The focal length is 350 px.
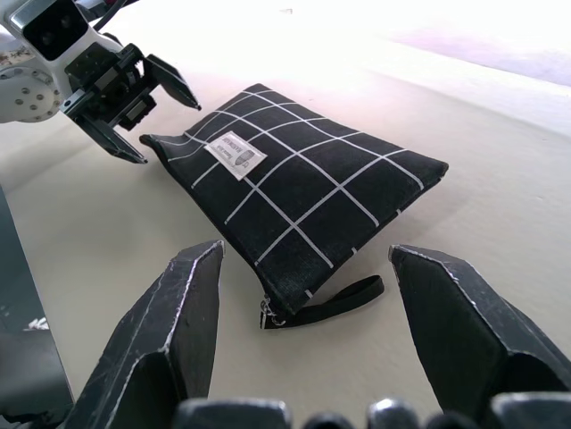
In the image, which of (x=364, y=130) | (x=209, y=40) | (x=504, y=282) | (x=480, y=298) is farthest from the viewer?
(x=209, y=40)

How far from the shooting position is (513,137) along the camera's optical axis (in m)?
0.247

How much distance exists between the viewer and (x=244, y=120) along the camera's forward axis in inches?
11.11

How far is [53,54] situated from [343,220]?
23.1 centimetres

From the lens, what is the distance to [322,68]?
357 mm

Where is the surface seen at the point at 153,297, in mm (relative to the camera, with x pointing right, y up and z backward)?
(-24, -16, -67)

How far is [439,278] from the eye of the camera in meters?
0.076

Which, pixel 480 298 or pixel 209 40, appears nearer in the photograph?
pixel 480 298

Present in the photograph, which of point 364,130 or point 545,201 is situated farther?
point 364,130

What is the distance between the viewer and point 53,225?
12.04 inches

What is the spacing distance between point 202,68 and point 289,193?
28.2 cm

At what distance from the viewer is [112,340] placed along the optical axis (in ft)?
0.200

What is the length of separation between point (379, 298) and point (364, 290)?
0.034ft

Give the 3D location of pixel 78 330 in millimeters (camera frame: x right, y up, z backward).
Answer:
(-135, -77, -231)

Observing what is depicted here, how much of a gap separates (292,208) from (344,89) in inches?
6.87

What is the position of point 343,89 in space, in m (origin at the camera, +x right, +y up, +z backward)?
(0.057, 0.116, -0.327)

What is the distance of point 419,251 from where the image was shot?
0.090 m

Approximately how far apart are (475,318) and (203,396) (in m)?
0.055

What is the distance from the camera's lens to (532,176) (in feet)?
0.726

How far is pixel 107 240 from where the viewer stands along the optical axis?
0.913 ft

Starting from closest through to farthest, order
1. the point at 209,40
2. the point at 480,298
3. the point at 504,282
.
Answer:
the point at 480,298
the point at 504,282
the point at 209,40

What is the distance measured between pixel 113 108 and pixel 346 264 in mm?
214
